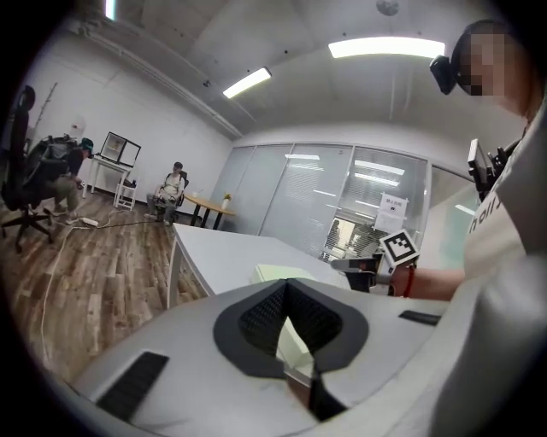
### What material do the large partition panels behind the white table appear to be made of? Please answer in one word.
Glass

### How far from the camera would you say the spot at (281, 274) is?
Estimated at 0.39 metres.

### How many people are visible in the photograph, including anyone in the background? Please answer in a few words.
Three people

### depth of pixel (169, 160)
It's about 2.21 metres away.

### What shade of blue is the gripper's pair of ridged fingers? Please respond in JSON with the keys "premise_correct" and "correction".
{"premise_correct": false, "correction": "The ridged gripper fingers are black, not blue."}

